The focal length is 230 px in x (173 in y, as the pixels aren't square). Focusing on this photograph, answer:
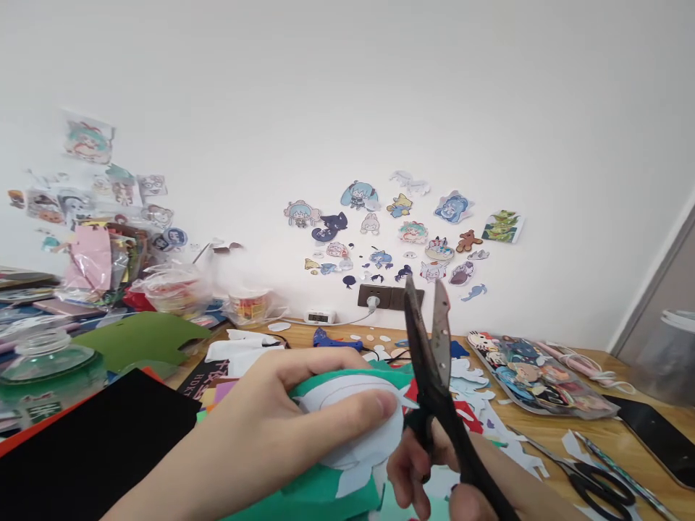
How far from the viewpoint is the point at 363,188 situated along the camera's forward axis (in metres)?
0.532

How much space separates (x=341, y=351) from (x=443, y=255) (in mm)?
491

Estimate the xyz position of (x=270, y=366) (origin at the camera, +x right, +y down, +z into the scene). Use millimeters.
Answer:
(-38, 71, 120)

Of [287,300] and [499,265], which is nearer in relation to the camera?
[499,265]

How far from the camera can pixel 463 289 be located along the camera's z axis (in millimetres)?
569

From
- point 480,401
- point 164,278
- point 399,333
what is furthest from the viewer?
point 399,333

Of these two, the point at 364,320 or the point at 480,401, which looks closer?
the point at 480,401

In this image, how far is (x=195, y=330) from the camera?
1.699 feet

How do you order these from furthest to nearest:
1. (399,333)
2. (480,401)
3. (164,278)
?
(399,333) > (164,278) > (480,401)

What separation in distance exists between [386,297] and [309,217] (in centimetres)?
34.0

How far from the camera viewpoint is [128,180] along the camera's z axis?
2.068 feet

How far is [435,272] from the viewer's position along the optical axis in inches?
22.12

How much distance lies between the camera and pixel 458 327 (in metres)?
0.595

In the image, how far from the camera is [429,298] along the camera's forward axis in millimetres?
607

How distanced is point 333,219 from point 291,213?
0.103 metres

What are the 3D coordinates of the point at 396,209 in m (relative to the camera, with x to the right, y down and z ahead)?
(0.117, -0.161, 0.531)

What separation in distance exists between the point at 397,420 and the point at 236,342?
0.486 metres

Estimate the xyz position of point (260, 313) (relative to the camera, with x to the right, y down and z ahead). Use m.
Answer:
(-0.215, 0.180, 0.611)

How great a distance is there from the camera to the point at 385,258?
0.579m

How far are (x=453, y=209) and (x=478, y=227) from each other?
0.285 feet

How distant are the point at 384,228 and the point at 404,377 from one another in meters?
0.477

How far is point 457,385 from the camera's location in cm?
41.9

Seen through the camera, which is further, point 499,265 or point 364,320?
point 364,320
